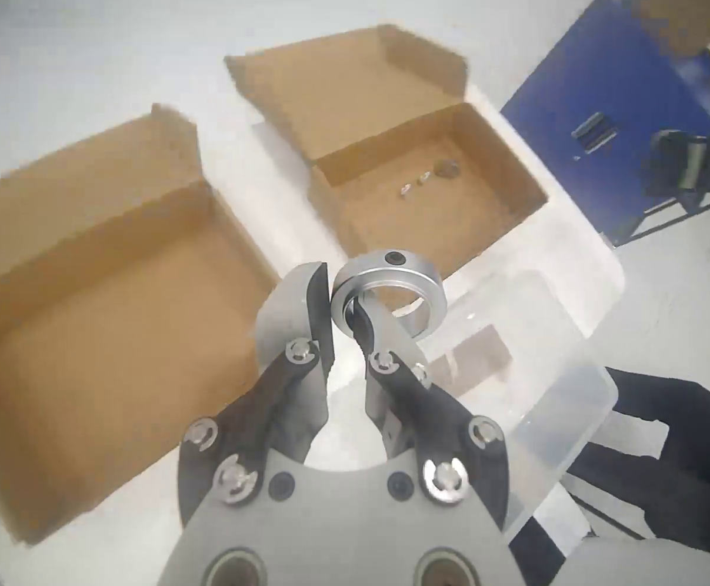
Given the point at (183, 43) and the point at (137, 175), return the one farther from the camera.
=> The point at (183, 43)
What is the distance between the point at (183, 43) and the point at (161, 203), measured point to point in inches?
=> Around 60.6 inches
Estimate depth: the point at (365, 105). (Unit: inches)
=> Around 16.4 inches
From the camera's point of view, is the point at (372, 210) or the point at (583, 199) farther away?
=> The point at (583, 199)
